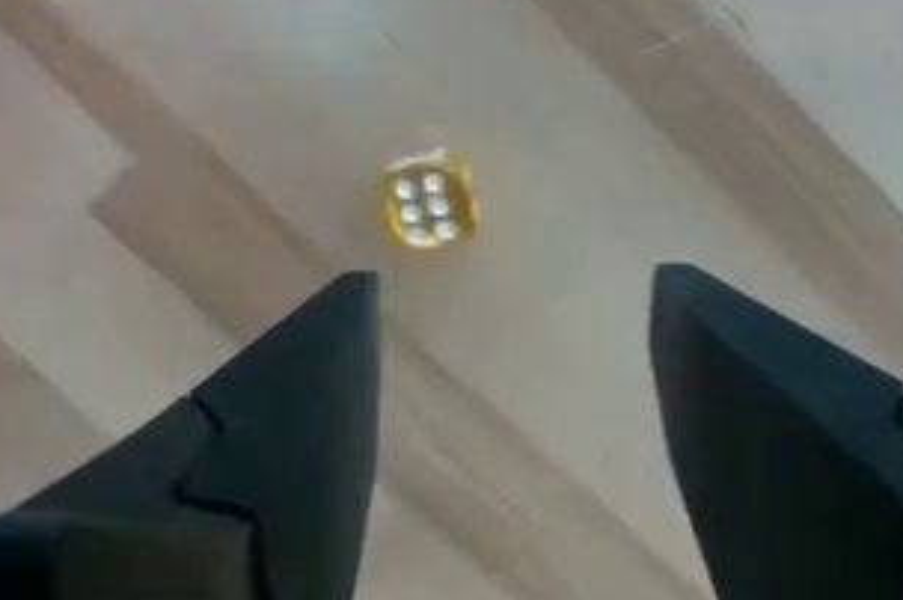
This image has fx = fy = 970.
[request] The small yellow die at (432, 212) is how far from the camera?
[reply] 16.4 cm
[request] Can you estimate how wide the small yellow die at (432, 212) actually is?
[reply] 1.6 cm
